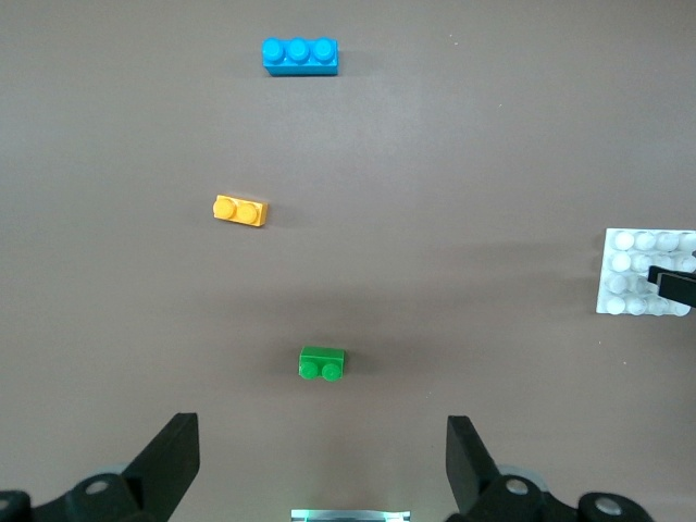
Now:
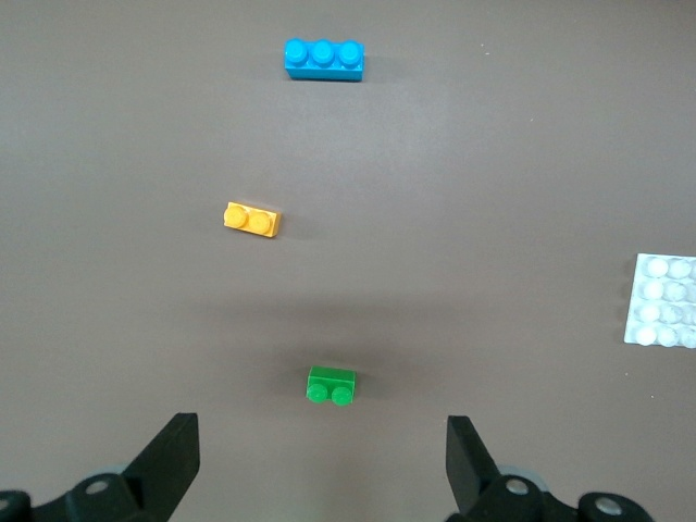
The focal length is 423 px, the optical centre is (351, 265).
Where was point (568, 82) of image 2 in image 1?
[533, 67]
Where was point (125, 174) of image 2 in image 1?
[119, 172]
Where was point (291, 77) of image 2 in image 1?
[271, 74]
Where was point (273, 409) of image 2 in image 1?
[269, 388]
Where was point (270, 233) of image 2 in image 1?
[257, 222]
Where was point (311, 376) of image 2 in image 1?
[302, 355]
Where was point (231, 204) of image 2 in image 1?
[219, 197]
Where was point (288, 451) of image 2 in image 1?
[285, 427]
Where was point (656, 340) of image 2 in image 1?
[625, 310]
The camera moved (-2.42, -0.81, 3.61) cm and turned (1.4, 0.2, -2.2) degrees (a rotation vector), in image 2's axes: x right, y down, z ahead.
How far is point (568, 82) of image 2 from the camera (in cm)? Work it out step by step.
Same point in image 1: (533, 67)
Lens distortion: small
Without the rotation = (533, 67) rotated by (-1.4, -0.2, 2.2) degrees = (536, 87)
Shift in x = 536 - 568 = -32 px
Pixels from centre = 536 - 351 = 185 px
Depth = (focal length * move right - pixels from centre * move ahead) / shift = (423 * (-2.42) - 185 * 3.61) / (-32) = (-1023.66 - 667.85) / (-32) = -1691.51 / (-32) = 52.9 cm
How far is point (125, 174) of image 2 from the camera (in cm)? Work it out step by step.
Same point in image 1: (119, 172)
Lens distortion: small
Without the rotation = (119, 172) rotated by (-1.4, -0.2, 2.2) degrees = (122, 174)
Shift in x = 122 - 125 = -3 px, too small to triangulate
Depth by eye ~ 55.9 cm
